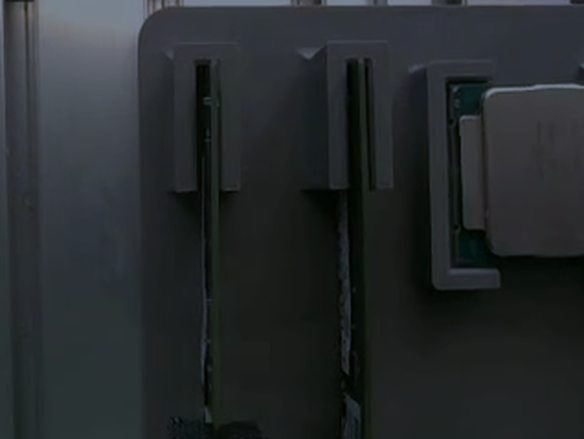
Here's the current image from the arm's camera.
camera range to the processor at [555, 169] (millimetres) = 190
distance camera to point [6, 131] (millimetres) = 188
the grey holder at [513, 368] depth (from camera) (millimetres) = 205
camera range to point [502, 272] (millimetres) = 203
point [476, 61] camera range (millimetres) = 189
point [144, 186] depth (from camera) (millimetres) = 188
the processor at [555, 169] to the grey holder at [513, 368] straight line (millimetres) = 54
